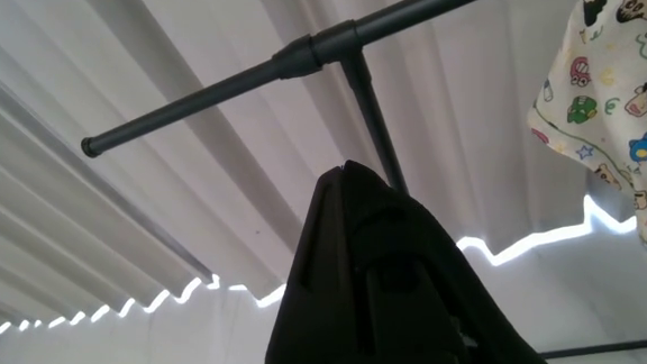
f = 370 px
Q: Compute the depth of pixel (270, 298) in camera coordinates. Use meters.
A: 1.39 metres
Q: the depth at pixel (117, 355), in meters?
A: 1.51 metres
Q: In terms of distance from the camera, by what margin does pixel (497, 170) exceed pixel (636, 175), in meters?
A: 0.54 metres
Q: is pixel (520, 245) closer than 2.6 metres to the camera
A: yep
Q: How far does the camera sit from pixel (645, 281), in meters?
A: 1.04 metres
